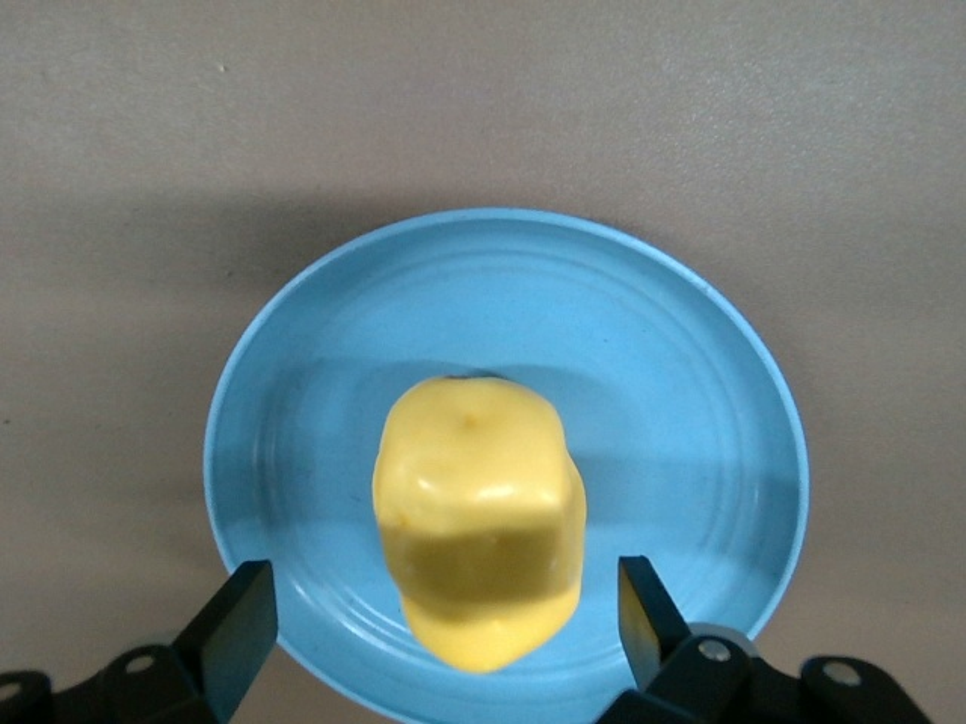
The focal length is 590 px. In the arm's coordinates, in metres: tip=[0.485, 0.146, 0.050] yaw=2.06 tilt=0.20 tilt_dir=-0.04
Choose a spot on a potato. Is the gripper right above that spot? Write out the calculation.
Potato: pixel (479, 519)
Spot straight below the gripper: (451, 563)
Error right in the image ~ 0.008 m
Error up in the image ~ 0.014 m
Image right, in the arm's axes = (cos(yaw), sin(yaw)) = (cos(2.06), sin(2.06)) = (-0.470, 0.883)
Image up, in the arm's axes = (-sin(yaw), cos(yaw)) = (-0.883, -0.470)
Move = error right * image right + error up * image up = 0.008 * (-0.470, 0.883) + 0.014 * (-0.883, -0.470) = (-0.016, 0.000) m
Goal = tip + move = (0.485, 0.146) + (-0.016, 0.000) = (0.469, 0.146) m
Length of the move = sqrt((-0.016)**2 + 0.000**2) = 0.016 m
Lined up (within 0.02 m)? 0.016 < 0.02, so yes
